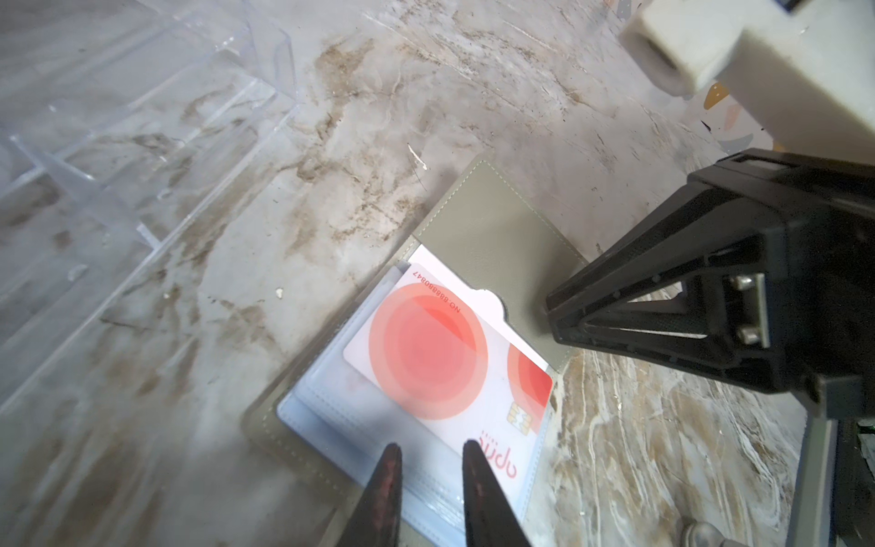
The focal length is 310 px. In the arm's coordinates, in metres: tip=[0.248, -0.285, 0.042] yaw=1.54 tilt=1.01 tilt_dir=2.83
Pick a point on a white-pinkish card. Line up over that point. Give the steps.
White-pinkish card: at (426, 350)
Spot straight below the gripper: (409, 458)
Error right in the image ≈ 0.005 m
Error up in the image ≈ 0.037 m
Image right, in the arm's axes = (cos(yaw), sin(yaw)) = (cos(1.54), sin(1.54)) = (0.031, 1.000)
Image up, in the arm's axes = (-sin(yaw), cos(yaw)) = (-1.000, 0.031)
Move = error right · image right + error up · image up = 0.005 · (0.031, 1.000) + 0.037 · (-1.000, 0.031) = (-0.037, 0.006) m
Goal = tip + move = (0.248, -0.285) + (-0.037, 0.006) = (0.211, -0.279) m
Distance to move = √((-0.037)² + 0.006²) = 0.037 m
Lined up before moving (within 0.02 m)? 0.037 ≥ 0.02, so no
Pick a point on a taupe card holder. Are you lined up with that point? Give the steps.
Taupe card holder: at (487, 234)
Spot straight below the gripper: (409, 458)
Error right in the image ≈ 0.037 m
Error up in the image ≈ 0.098 m
Image right, in the arm's axes = (cos(yaw), sin(yaw)) = (cos(1.54), sin(1.54)) = (0.031, 1.000)
Image up, in the arm's axes = (-sin(yaw), cos(yaw)) = (-1.000, 0.031)
Move = error right · image right + error up · image up = 0.037 · (0.031, 1.000) + 0.098 · (-1.000, 0.031) = (-0.097, 0.040) m
Goal = tip + move = (0.248, -0.285) + (-0.097, 0.040) = (0.151, -0.245) m
Distance to move = √((-0.097)² + 0.040²) = 0.105 m
Lined up (within 0.02 m)? 0.105 ≥ 0.02, so no
